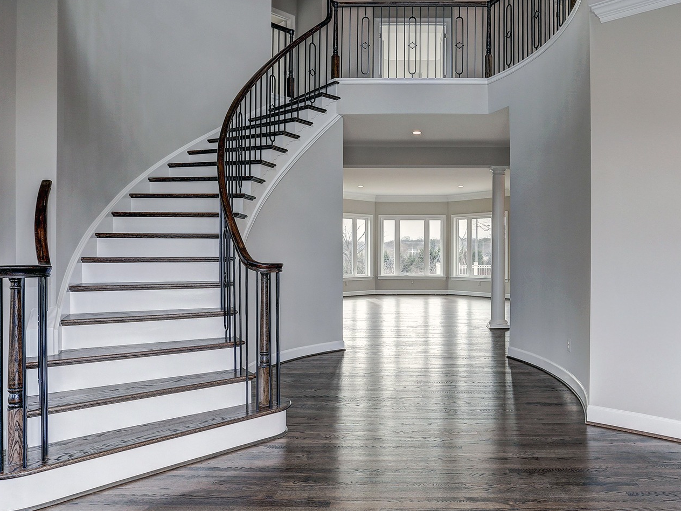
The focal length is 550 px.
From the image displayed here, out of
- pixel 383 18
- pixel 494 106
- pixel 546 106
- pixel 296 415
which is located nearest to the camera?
pixel 296 415

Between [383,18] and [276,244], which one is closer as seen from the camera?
[276,244]

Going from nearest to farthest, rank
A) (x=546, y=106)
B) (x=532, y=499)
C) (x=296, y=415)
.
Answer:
(x=532, y=499) < (x=296, y=415) < (x=546, y=106)

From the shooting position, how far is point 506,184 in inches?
504

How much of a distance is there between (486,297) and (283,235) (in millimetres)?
8656

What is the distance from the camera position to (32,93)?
11.9 feet

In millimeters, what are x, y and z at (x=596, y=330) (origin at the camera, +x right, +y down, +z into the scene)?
(1746, 510, 3596)

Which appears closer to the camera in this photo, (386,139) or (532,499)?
(532,499)

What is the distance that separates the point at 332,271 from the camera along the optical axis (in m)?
6.31

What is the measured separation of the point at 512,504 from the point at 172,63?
5441mm

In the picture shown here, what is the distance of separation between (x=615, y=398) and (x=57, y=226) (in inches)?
154

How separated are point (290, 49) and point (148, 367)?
3758 millimetres

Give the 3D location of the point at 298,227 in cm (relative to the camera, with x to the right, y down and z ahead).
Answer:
(-42, -30, 592)

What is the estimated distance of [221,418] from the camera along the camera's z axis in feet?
11.1

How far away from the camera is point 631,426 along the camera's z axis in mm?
3397

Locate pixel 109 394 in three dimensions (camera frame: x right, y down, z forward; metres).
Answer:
(-1.27, 0.78, 3.29)

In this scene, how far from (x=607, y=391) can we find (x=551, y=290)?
1.45m

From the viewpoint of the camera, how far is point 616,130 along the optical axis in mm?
3450

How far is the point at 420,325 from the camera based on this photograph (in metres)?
8.56

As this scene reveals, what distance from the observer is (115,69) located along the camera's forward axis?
524cm

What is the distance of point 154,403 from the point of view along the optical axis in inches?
132

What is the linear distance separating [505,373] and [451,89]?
3.14 m

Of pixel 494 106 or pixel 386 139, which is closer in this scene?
pixel 494 106
